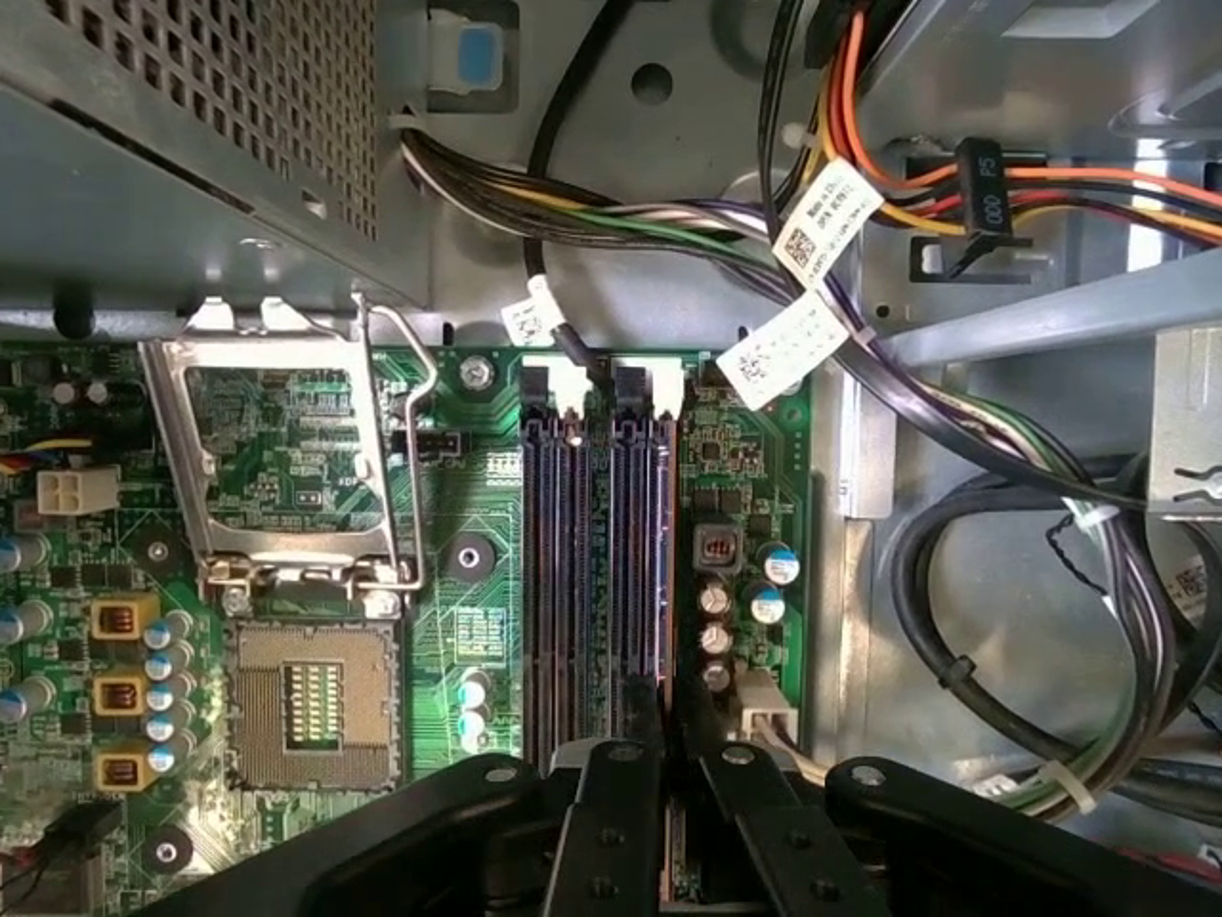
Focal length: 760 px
- Can you estimate how wide the open CPU socket actually is in centimetres? Just the number.
= 4.1
- What is the direct line distance between the open CPU socket @ (x=308, y=709) and the ram @ (x=669, y=575) in centimetres? Just the number.
= 9.5
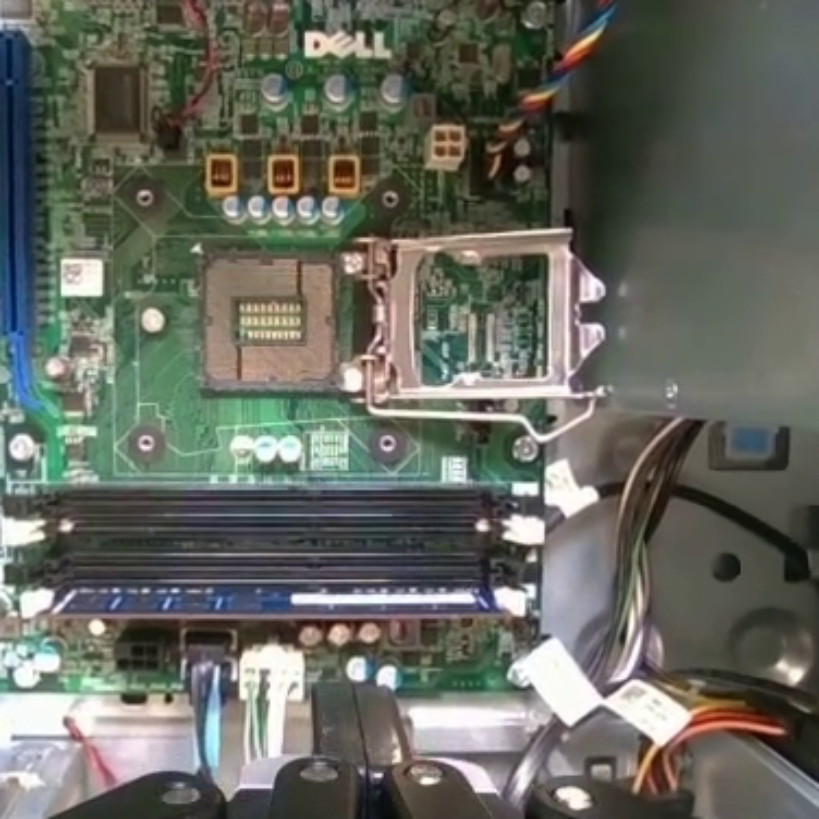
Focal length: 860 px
- Can you estimate how wide the open square socket actually is in centimetres? Just the number.
= 4.2
- What is the direct line distance between the ram @ (x=275, y=593) and the open square socket @ (x=271, y=319) in centimetres? Just the number.
= 8.4
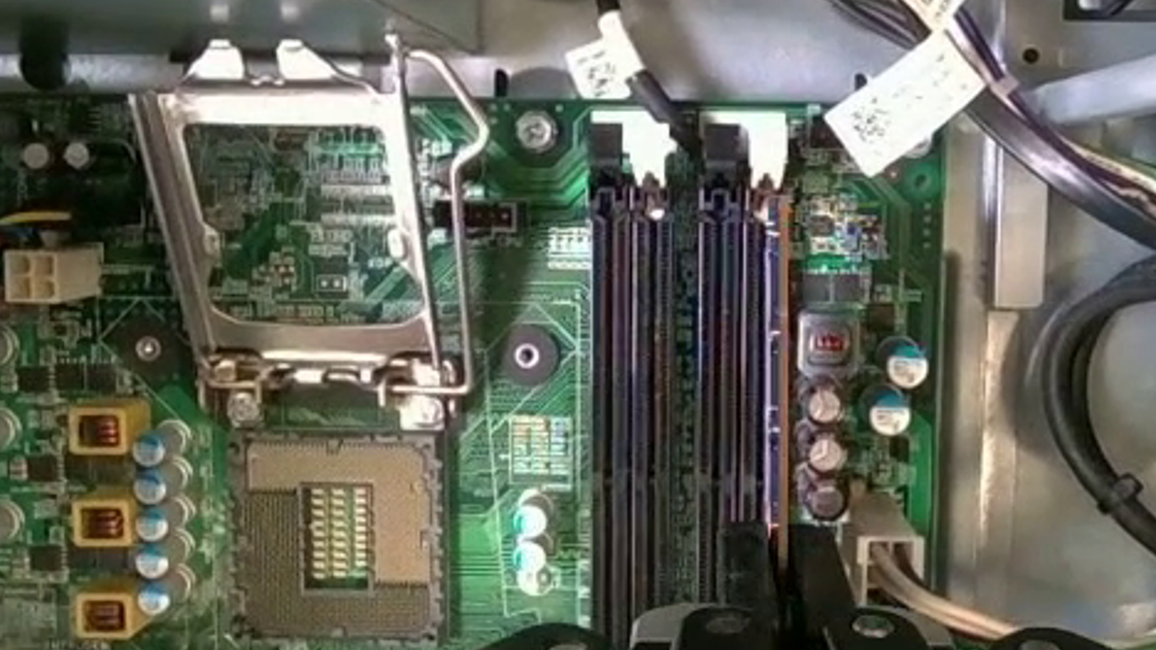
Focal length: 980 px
- Can you estimate how wide the CPU socket actually is in centimetres? Just the number.
= 4.0
- What is the direct line distance between the green motherboard @ (x=539, y=394) and the ram @ (x=776, y=367) in centimetres? Just the number.
= 4.7
